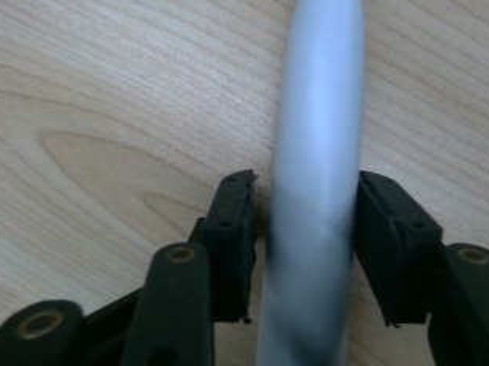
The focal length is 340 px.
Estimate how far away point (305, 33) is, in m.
0.088
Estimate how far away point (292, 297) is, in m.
0.084
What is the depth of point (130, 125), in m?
0.114
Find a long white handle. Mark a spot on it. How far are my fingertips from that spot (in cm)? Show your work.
Where the fingertips would meet: at (302, 196), depth ≈ 11.2 cm
Long white handle: at (316, 163), depth ≈ 8.4 cm
Forward = object depth − fingertip depth = 8.4 − 11.2 = -2.8 cm
Right of the fingertips ≈ 0.1 cm
Down from the fingertips ≈ -1.0 cm
Distance = √(forward² + right² + down²) = √((-2.8)² + 0.1² + (-1.0)²) = 3.0 cm
